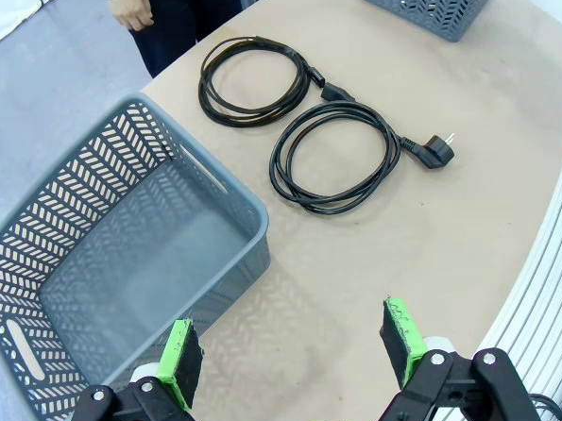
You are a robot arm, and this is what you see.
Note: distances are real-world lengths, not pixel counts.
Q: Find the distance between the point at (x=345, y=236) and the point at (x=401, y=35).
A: Somewhere around 36.6 cm.
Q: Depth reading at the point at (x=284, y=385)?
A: It's roughly 33.7 cm from the lens.
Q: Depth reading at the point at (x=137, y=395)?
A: 8.5 cm or so.
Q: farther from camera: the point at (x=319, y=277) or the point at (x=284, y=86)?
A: Farther: the point at (x=284, y=86)
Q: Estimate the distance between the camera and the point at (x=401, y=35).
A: The point at (x=401, y=35) sits about 49.8 cm away.
